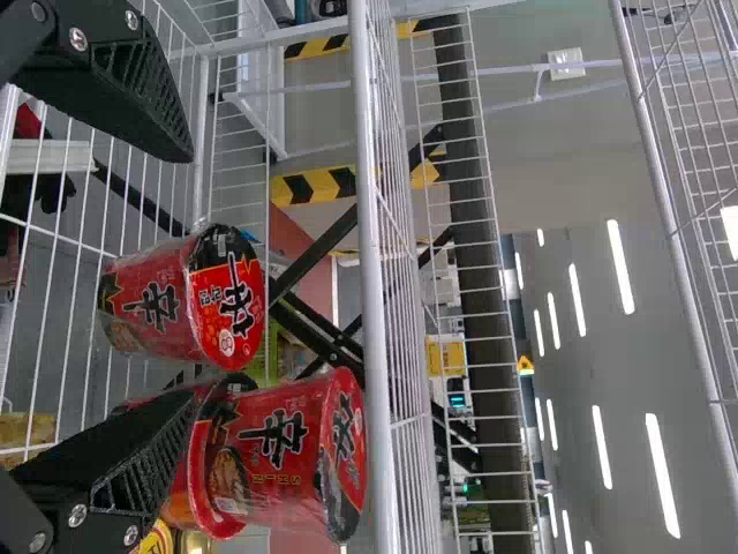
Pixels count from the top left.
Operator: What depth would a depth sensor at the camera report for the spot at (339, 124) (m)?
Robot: Approx. 1.79 meters.
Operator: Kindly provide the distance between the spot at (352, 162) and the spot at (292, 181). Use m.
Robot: Approx. 0.25 meters.
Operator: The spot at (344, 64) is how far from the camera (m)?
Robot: Approx. 1.87 meters.
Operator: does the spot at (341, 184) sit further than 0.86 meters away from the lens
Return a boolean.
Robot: True
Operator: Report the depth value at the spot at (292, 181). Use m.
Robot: Approx. 1.77 meters.
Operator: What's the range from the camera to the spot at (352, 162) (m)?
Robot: Approx. 1.74 meters.
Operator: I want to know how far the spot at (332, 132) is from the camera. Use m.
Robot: Approx. 1.79 meters.
